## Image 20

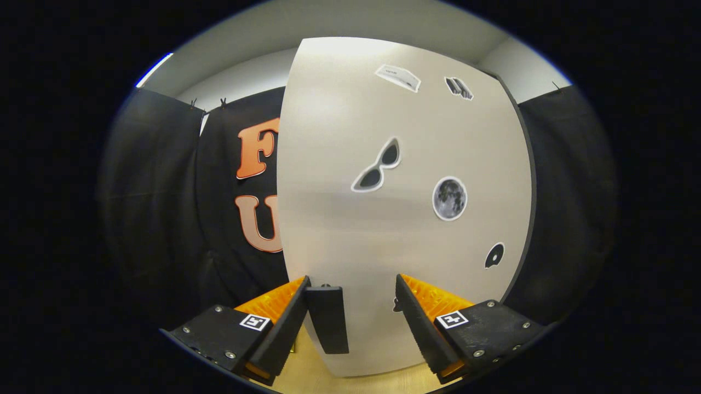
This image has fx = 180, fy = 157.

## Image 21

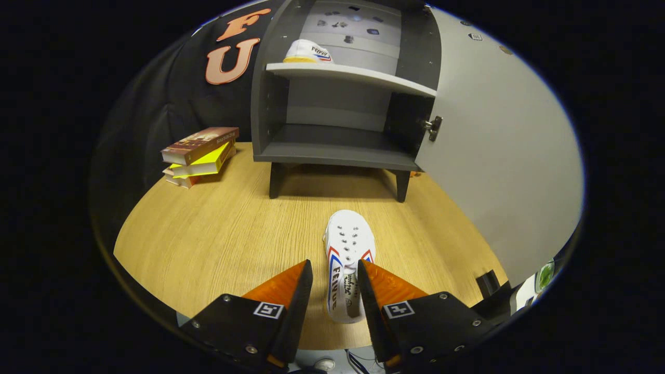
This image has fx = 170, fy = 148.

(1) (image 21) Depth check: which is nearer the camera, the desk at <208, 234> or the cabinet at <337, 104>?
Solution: desk
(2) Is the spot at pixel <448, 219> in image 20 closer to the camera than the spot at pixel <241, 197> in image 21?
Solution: yes
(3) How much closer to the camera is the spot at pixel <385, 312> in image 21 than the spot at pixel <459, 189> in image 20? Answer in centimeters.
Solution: 10.3
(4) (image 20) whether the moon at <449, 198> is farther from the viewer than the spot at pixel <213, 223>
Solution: no
